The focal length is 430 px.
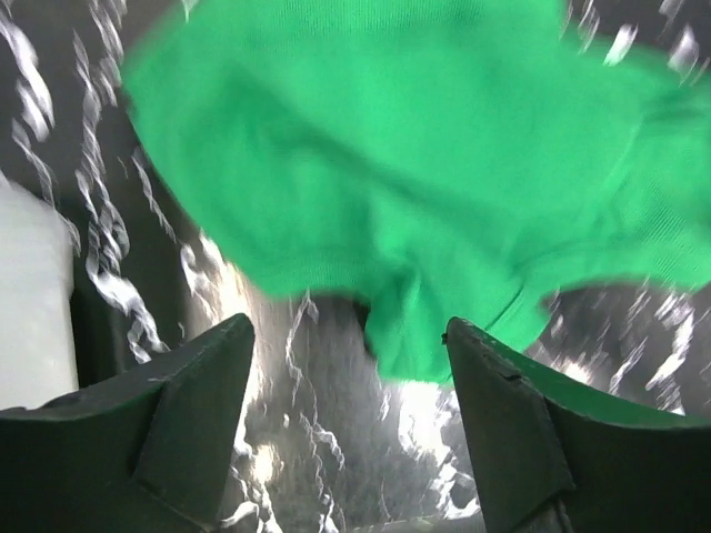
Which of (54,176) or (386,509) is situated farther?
(386,509)

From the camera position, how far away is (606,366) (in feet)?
0.925

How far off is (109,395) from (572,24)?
0.312 m

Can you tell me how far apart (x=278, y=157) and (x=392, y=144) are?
0.182ft

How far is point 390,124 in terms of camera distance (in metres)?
0.202

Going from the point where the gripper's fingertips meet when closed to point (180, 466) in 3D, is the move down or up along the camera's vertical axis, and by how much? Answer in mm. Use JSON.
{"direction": "down", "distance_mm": 22}

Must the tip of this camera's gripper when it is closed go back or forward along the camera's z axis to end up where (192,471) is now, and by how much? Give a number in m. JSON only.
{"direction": "back", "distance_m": 0.052}

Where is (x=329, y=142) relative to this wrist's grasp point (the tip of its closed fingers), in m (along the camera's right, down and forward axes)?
(-0.011, -0.080, 0.056)

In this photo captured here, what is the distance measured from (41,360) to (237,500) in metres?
0.143

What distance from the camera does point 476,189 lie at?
22.8 centimetres

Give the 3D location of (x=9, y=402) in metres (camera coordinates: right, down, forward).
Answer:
(-0.150, 0.057, 0.185)

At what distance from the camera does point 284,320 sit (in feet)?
0.873

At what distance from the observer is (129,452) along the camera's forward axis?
2.76 inches

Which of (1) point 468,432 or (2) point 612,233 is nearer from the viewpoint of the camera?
(1) point 468,432

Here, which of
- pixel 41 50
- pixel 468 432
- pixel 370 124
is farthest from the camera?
pixel 41 50

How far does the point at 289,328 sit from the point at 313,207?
0.083m

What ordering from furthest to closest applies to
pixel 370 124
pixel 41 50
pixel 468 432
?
1. pixel 41 50
2. pixel 370 124
3. pixel 468 432

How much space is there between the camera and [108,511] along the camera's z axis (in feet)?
0.222

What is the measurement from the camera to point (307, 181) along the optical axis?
21.7cm

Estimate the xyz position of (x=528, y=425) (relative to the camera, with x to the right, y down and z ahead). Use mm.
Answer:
(34, 31, 85)

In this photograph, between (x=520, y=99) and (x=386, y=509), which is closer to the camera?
(x=520, y=99)

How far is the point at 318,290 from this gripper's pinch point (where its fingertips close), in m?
0.119

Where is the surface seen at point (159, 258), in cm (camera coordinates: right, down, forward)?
(-11.9, -0.7, 25.9)

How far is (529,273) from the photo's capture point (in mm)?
258

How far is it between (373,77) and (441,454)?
0.751 feet

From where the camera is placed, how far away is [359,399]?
0.895ft

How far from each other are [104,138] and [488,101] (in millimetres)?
217
